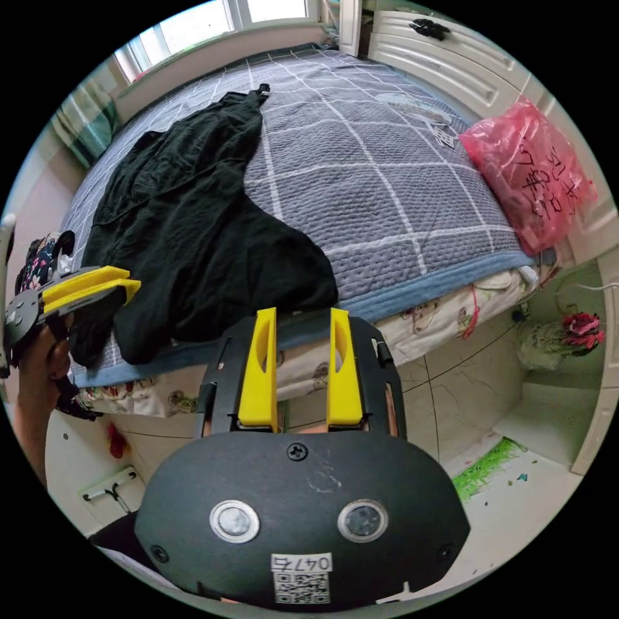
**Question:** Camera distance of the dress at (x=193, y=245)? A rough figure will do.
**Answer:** 20 cm

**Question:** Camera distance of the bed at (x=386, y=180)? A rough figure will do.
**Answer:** 22 cm

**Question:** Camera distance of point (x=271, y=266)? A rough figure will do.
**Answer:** 19 cm

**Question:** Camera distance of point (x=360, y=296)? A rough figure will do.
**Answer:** 20 cm

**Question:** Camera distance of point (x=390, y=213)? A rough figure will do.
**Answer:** 21 cm

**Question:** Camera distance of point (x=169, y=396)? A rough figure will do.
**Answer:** 20 cm

